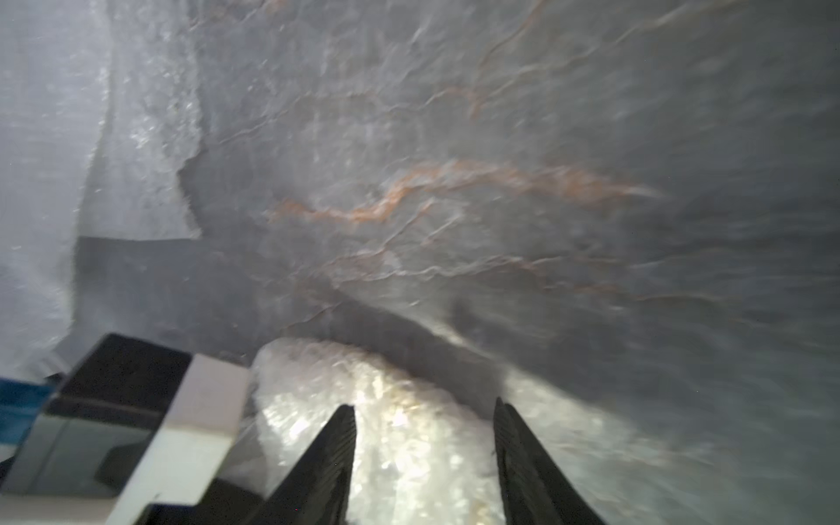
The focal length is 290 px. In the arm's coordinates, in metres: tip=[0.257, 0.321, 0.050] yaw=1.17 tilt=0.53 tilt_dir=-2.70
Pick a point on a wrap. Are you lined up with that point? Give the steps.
Wrap: at (424, 407)
Spot straight below the gripper: (454, 372)
Gap right in the picture ≈ -0.010 m
Gap up in the picture ≈ -0.012 m
Picture right, in the arm's axes = (cos(yaw), sin(yaw)) = (cos(1.17), sin(1.17)) = (0.390, 0.921)
Picture up, in the arm's axes = (-sin(yaw), cos(yaw)) = (-0.921, 0.390)
Move = gap right × picture right + gap up × picture up = -0.010 × (0.390, 0.921) + (-0.012) × (-0.921, 0.390) = (0.007, -0.014) m
Goal = tip + move = (0.257, 0.321) + (0.007, -0.014) = (0.264, 0.307) m
Distance to move = √(0.007² + (-0.014)²) = 0.016 m
Lined up (within 0.02 m)? 0.016 < 0.02, so yes
